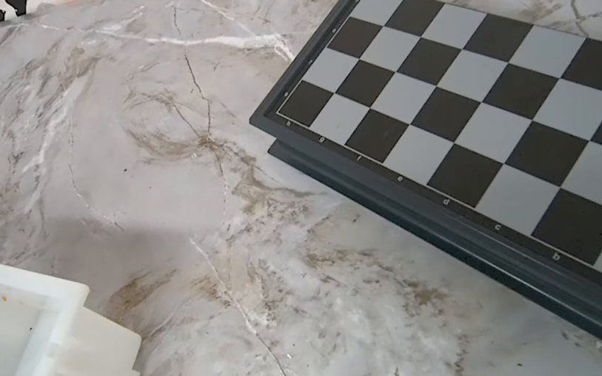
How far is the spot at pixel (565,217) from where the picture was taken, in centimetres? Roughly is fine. around 24 centimetres
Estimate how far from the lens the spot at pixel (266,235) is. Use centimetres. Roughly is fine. around 33 centimetres
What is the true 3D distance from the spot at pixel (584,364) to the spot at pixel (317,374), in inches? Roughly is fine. around 5 inches
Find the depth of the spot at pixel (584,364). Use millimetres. around 243 millimetres
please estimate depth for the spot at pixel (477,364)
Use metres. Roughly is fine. around 0.26 metres
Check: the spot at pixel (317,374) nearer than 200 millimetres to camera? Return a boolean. false
